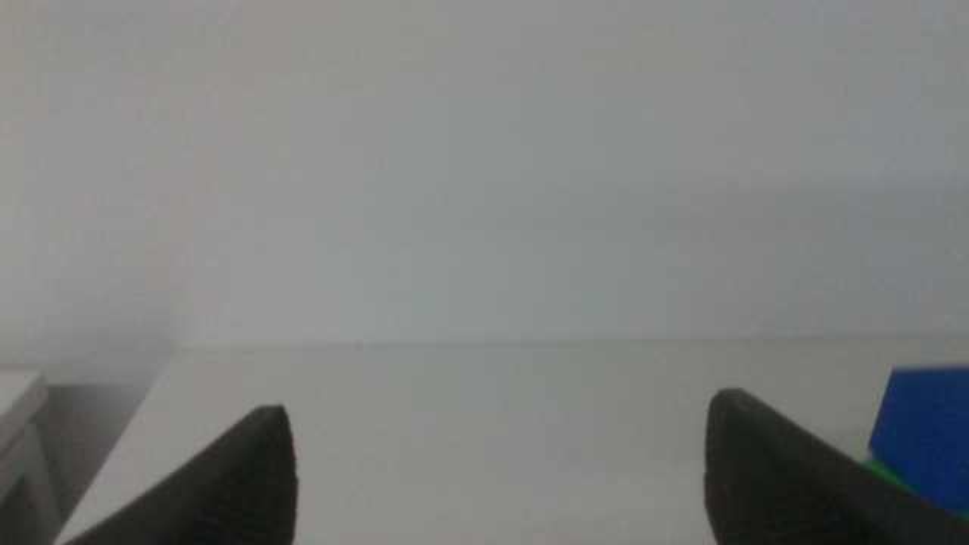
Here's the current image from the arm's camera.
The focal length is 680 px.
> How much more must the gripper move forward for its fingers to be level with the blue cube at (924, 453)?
about 15.1 cm
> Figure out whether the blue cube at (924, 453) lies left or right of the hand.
right
